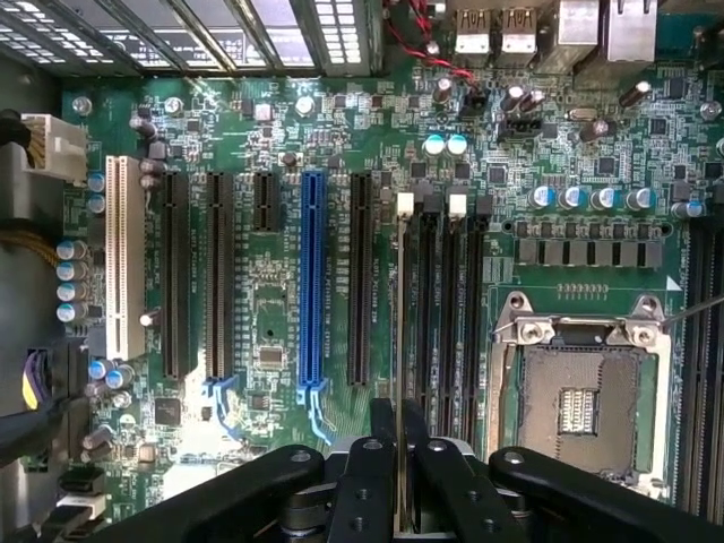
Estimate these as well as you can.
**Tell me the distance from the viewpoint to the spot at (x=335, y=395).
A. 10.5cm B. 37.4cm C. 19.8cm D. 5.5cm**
C

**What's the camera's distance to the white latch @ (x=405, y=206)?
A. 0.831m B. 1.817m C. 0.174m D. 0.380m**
C

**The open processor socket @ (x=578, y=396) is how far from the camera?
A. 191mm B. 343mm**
A

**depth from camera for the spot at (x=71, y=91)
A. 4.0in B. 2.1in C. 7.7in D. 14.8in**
C

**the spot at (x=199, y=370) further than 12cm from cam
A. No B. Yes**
B

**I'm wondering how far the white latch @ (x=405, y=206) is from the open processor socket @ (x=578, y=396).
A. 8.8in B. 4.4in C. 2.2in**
B

